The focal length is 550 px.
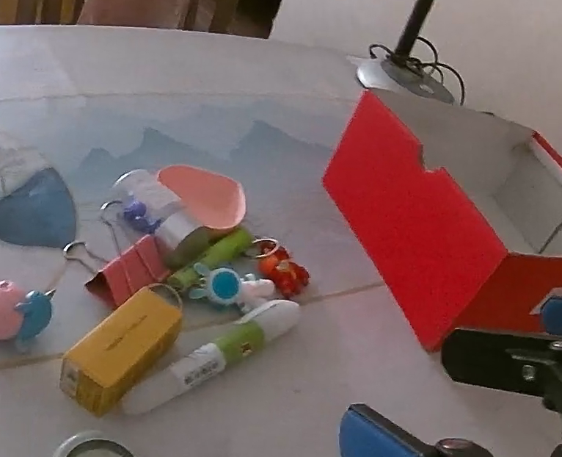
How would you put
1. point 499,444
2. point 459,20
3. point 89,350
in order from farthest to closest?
point 459,20, point 499,444, point 89,350

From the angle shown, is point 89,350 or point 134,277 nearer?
point 89,350

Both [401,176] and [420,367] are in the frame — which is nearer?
[420,367]

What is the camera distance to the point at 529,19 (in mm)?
820

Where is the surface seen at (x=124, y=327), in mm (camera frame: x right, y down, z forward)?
(-80, 51, 274)

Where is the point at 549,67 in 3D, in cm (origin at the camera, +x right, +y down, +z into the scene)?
(45.3, -26.6, 80.8)

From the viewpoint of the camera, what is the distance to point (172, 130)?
0.495 metres

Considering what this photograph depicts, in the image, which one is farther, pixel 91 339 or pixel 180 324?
pixel 180 324

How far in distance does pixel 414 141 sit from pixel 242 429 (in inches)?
9.70

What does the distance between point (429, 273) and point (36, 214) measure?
0.282 m

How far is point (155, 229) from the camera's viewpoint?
1.143 ft

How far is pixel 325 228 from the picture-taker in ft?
1.514

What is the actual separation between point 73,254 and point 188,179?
4.31 inches

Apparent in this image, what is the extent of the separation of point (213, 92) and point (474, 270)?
1.140 feet

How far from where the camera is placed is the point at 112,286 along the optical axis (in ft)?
1.010

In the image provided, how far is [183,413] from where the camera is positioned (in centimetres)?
28.2

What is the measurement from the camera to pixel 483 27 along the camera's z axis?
893 mm

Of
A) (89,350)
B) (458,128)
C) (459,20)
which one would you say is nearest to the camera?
(89,350)

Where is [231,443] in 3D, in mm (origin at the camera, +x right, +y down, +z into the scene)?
(-24, 114, 279)

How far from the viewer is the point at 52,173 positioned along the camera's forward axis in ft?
1.279

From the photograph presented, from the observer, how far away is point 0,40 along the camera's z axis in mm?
524

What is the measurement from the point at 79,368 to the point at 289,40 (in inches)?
46.15

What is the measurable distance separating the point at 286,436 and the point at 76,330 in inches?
5.28
